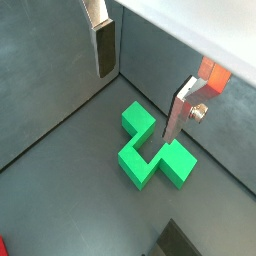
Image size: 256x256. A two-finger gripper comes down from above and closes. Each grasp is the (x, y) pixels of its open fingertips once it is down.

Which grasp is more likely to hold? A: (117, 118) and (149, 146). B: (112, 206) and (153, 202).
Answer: A

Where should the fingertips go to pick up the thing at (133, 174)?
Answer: [[121, 142], [151, 149]]

